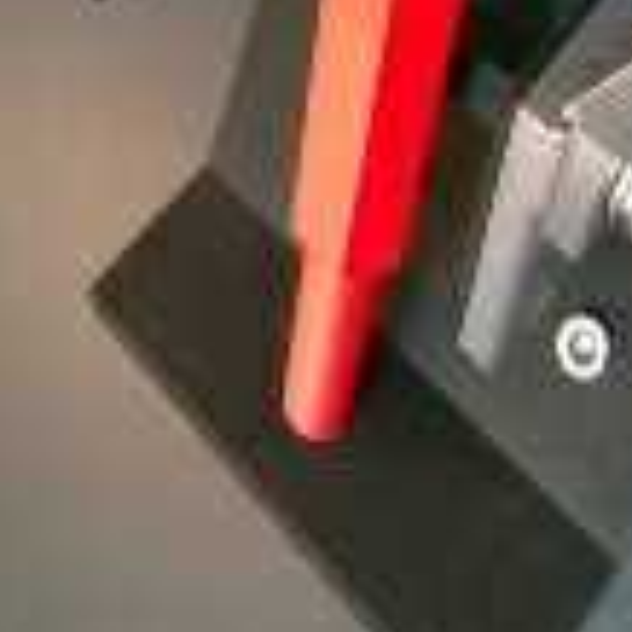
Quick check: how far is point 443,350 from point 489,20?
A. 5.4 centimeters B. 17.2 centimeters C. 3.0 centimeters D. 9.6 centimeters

A

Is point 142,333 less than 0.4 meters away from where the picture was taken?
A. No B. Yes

B

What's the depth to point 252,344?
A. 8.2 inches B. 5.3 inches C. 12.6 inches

A

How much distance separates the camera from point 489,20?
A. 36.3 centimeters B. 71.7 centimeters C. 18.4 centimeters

C

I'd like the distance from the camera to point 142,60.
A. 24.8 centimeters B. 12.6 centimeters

A

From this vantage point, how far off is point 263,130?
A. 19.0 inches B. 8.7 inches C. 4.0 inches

B

